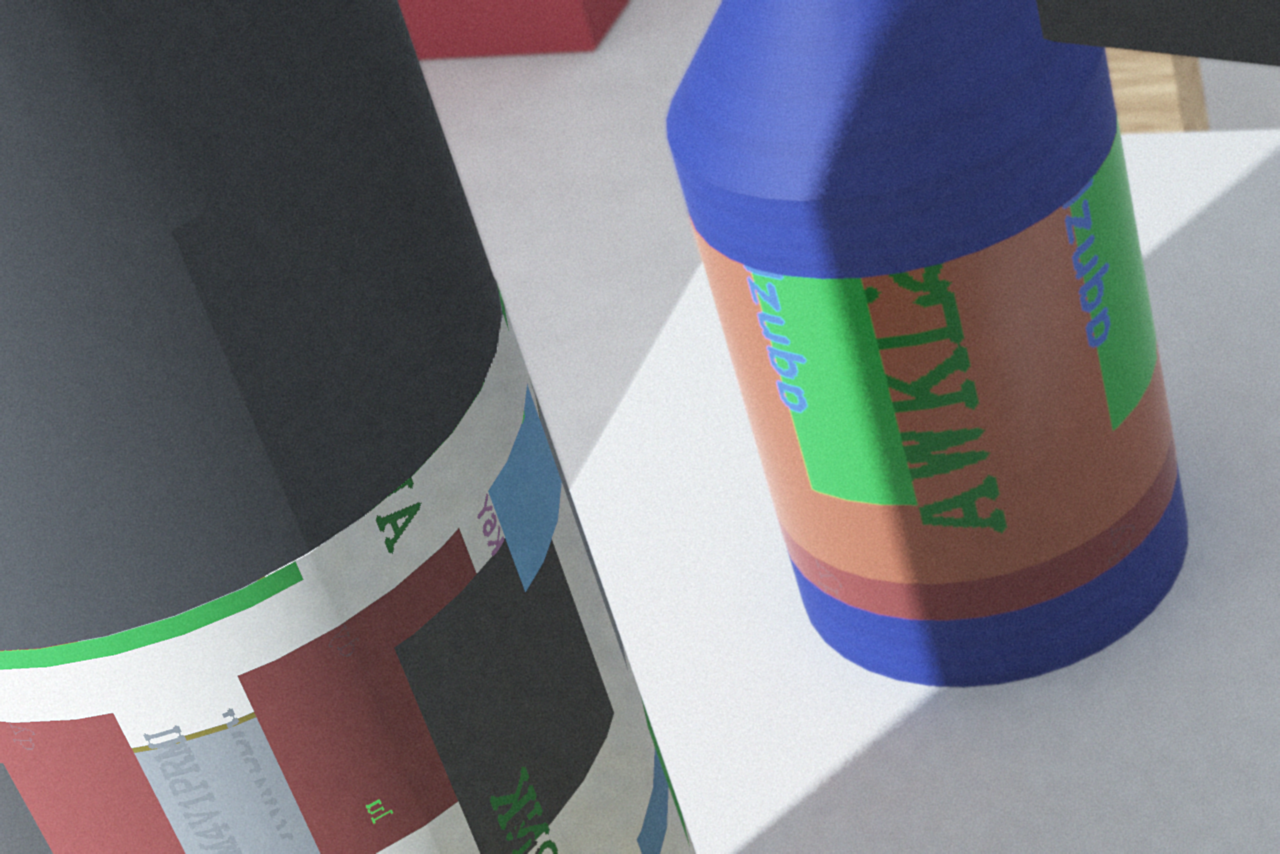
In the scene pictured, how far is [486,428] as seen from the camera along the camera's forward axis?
252 mm

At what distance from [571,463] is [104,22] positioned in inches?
58.57

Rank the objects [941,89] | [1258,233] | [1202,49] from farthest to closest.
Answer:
[1258,233]
[941,89]
[1202,49]

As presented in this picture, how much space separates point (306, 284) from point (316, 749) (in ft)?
0.157

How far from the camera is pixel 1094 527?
0.407 meters

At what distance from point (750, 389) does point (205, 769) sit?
7.03 inches

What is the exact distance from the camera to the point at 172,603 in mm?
233

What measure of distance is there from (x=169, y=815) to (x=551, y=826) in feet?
0.139

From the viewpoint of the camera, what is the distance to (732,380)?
0.509 metres

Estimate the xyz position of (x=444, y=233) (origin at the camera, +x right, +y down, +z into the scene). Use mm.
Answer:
(-19, -19, 246)

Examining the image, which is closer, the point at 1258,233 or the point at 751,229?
the point at 751,229

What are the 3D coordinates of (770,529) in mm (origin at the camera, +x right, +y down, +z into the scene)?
(24, 19, 468)

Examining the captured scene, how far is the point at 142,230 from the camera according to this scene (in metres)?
0.215

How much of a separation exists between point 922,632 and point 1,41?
9.33 inches

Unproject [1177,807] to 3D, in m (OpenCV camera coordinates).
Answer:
(0.082, 0.058, 0.388)

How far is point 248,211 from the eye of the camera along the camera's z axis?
22.0 cm

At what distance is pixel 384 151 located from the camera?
0.234 meters

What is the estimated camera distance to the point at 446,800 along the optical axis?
0.257 meters

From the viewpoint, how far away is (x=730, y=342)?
408 mm

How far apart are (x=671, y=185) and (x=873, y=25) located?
1.600 metres

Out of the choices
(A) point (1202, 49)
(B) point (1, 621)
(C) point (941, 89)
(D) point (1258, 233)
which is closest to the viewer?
(B) point (1, 621)

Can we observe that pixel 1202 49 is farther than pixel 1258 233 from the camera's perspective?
No

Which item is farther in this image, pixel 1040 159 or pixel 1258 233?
pixel 1258 233
